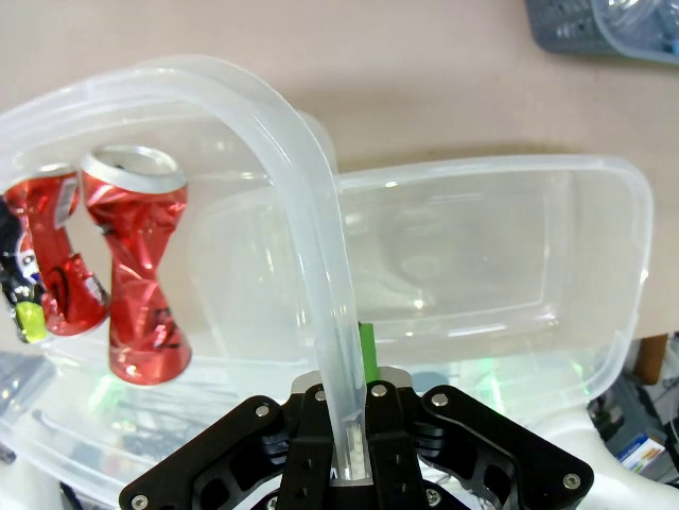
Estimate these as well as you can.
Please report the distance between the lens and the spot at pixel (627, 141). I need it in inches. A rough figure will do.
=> 11
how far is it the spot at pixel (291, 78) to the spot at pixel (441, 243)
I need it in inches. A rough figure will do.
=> 8
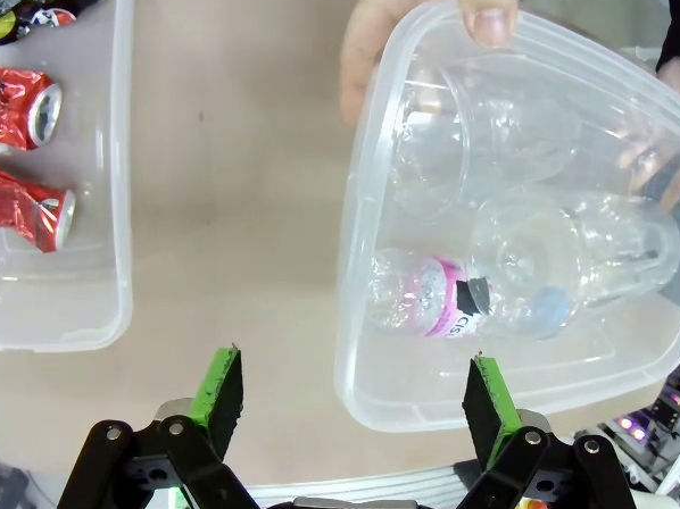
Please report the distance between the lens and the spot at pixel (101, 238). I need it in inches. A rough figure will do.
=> 13
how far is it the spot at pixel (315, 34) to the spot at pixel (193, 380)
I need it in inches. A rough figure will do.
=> 14
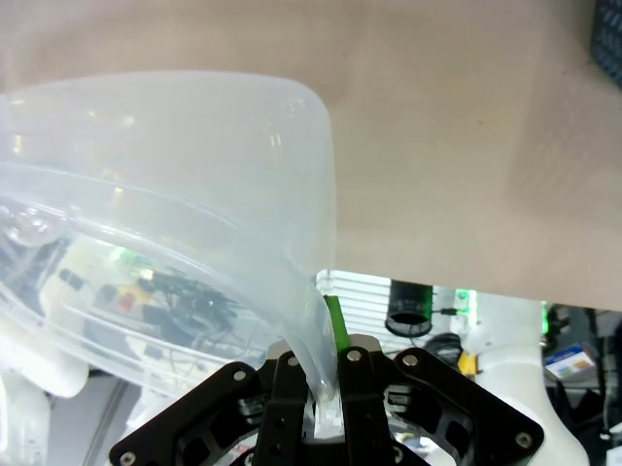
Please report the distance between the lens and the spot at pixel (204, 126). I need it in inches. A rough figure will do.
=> 11
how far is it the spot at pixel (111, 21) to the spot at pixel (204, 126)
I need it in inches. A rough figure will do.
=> 6
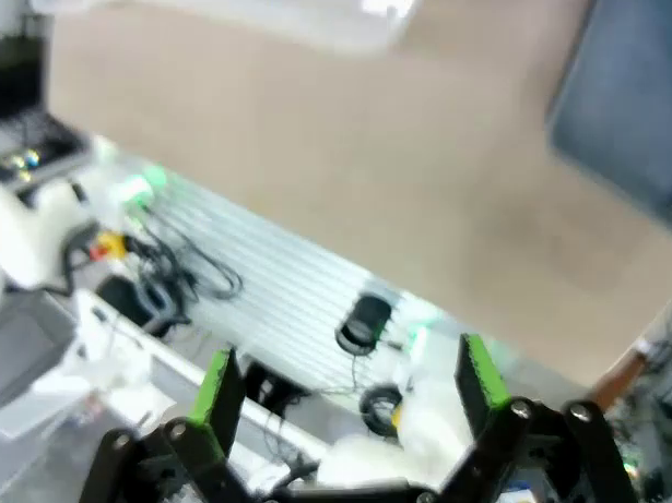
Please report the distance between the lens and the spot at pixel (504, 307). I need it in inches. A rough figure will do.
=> 20
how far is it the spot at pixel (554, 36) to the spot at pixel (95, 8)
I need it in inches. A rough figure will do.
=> 29
